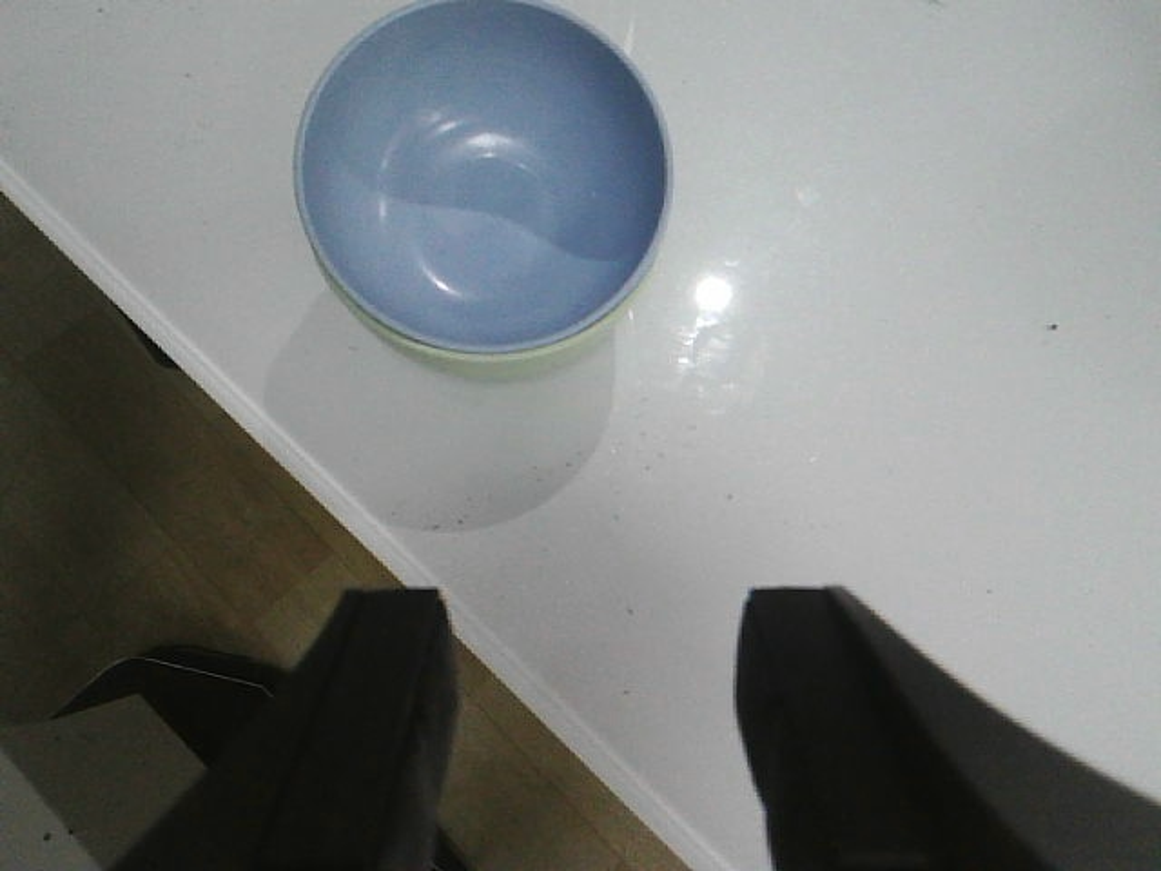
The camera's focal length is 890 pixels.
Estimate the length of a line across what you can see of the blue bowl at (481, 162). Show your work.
Actual size ≈ 13.2 cm
Edges: (296, 176), (668, 176)
Apparent size = 668 − 296 = 372 px
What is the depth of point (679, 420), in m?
0.366
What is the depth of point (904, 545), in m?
0.350
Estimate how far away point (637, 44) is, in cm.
44.5
